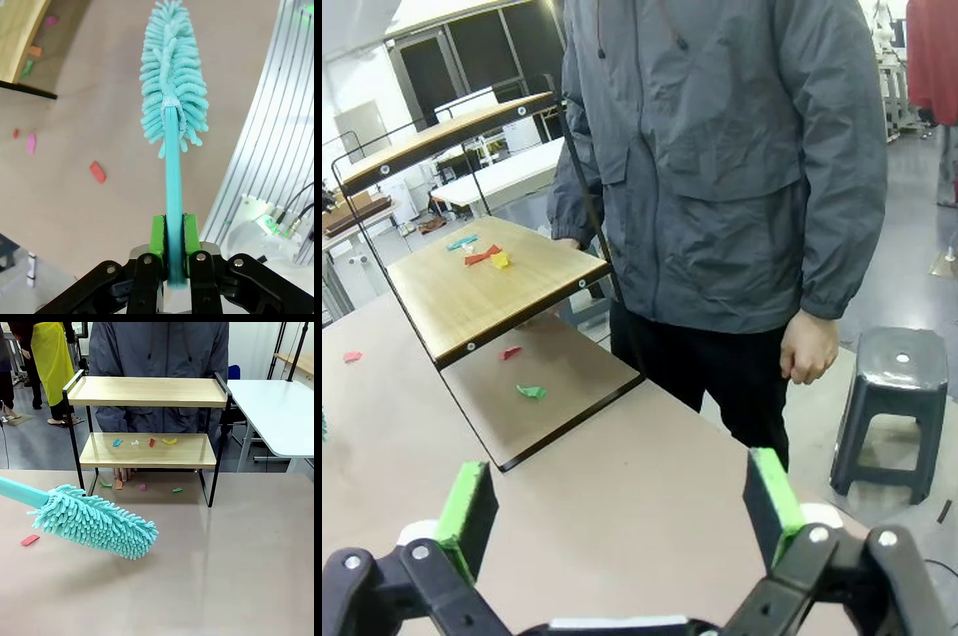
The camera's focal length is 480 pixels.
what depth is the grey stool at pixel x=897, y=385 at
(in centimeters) Roughly 102.8 cm
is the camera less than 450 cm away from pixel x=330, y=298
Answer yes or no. Yes
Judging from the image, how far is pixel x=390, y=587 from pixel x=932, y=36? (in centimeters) Roughly 218.0 cm
